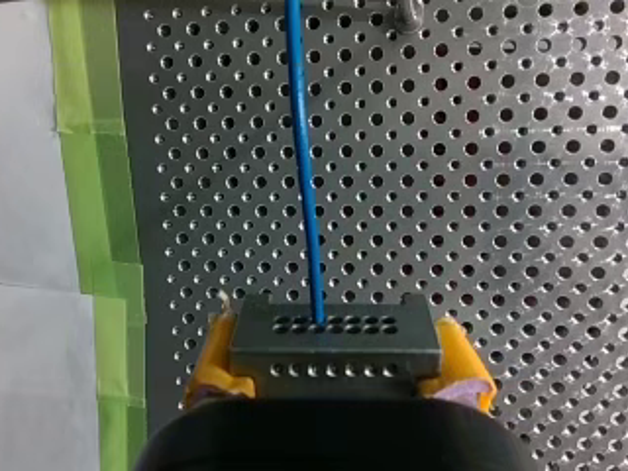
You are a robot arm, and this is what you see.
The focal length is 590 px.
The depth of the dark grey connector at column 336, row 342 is 114 millimeters.
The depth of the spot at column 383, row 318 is 121 millimeters.
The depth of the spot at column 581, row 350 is 387 millimeters.
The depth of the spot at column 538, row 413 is 400 millimeters.
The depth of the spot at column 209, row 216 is 418 millimeters.
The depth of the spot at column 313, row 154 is 399 millimeters.
